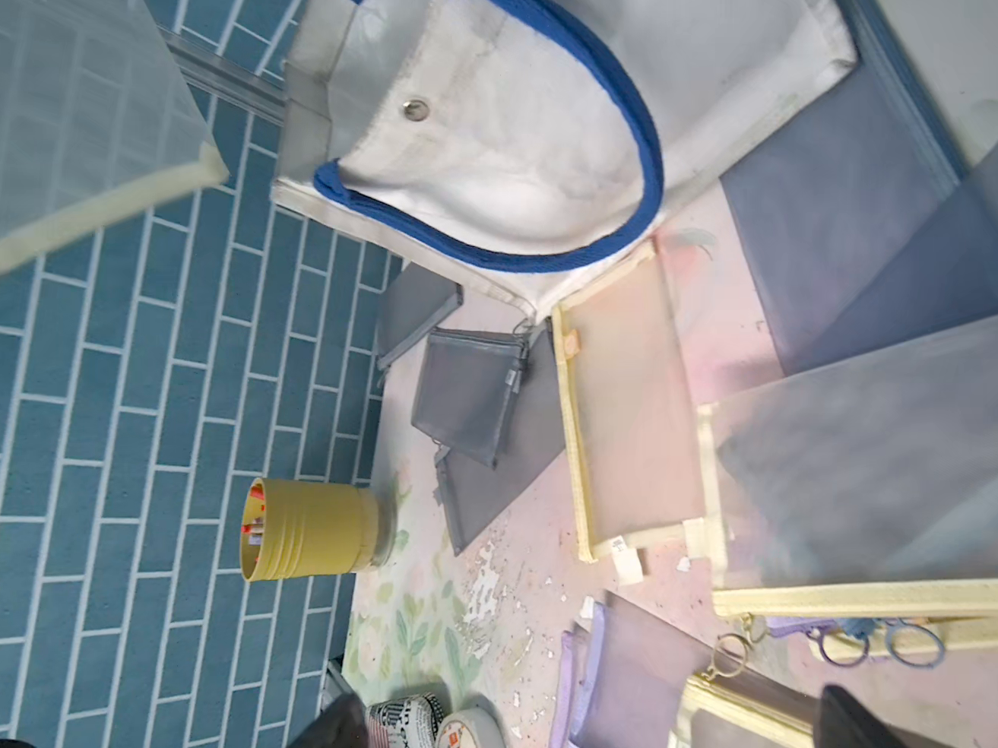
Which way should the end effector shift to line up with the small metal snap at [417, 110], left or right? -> Left
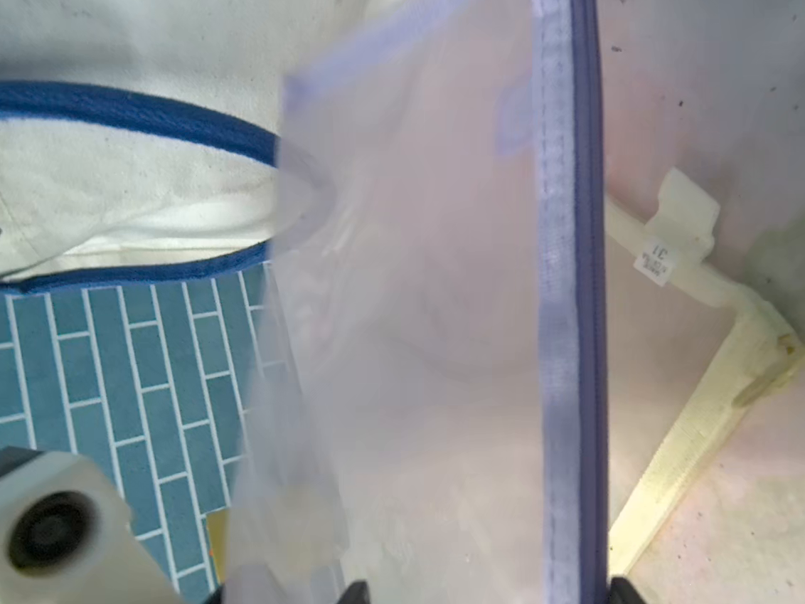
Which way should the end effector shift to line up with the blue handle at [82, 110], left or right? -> Left
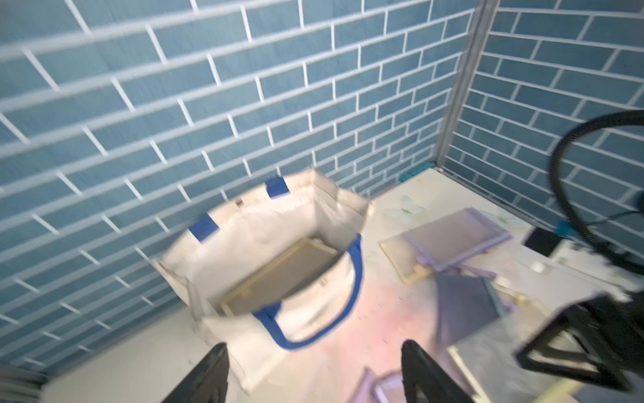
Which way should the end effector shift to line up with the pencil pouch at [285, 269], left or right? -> Left
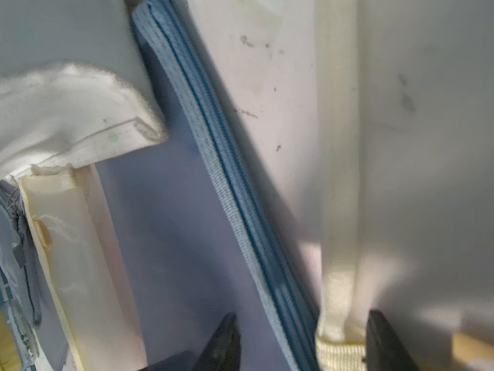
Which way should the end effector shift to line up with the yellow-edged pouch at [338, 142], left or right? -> Right
